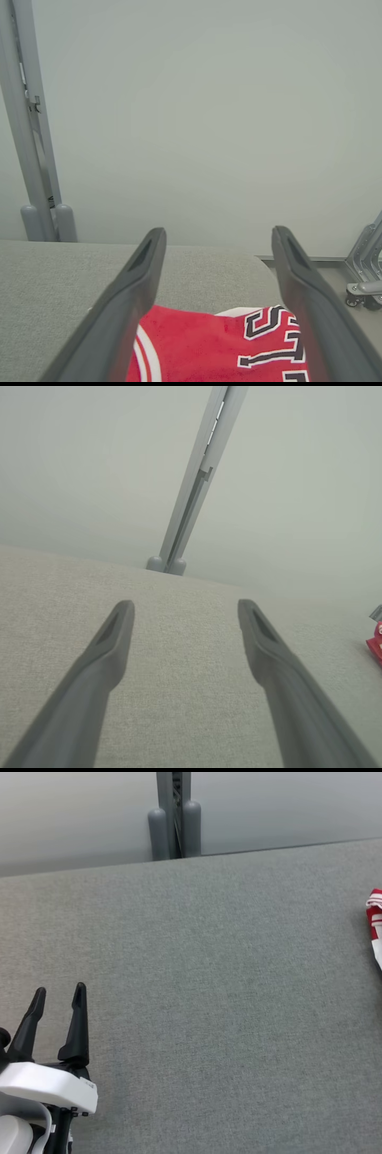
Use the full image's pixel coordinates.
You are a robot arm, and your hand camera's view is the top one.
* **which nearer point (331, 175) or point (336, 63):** point (336, 63)
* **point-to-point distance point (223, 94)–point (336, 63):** 255 mm
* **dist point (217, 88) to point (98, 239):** 518 mm
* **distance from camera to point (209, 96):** 600 mm
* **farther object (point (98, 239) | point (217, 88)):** point (98, 239)
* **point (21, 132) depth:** 612 mm
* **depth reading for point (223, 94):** 597 mm
